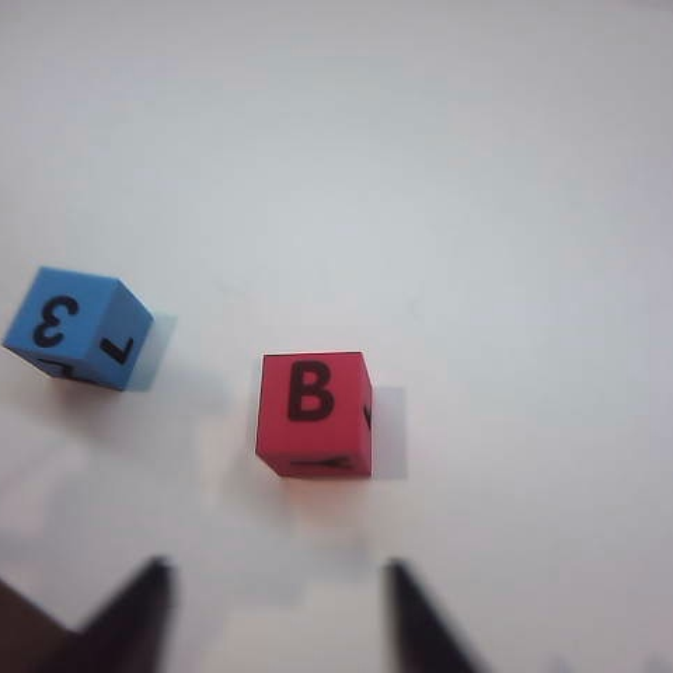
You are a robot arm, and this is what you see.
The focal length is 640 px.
If a robot mixed up left and right and fetched what it thought was the left one of the red block at pixel [314, 419] and the blue block at pixel [80, 325] in this image, which would it bring, the blue block at pixel [80, 325] or the red block at pixel [314, 419]?
Options: the blue block | the red block
the red block
If you removed whichever of the red block at pixel [314, 419] or the blue block at pixel [80, 325] is further right in the image, which would remain?
Options: the blue block | the red block
the blue block
